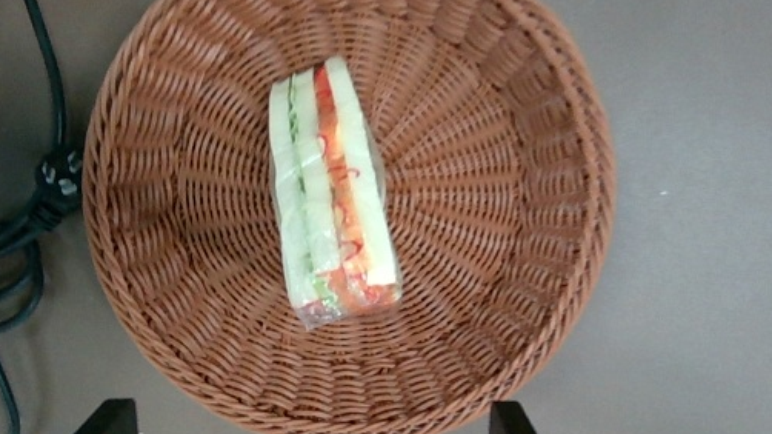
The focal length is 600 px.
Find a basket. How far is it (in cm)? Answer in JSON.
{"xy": [512, 287], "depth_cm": 36.8}
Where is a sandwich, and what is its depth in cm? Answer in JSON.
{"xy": [332, 197], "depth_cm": 28.4}
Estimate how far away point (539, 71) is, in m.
0.33
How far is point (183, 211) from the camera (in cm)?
37.4
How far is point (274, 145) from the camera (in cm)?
31.7
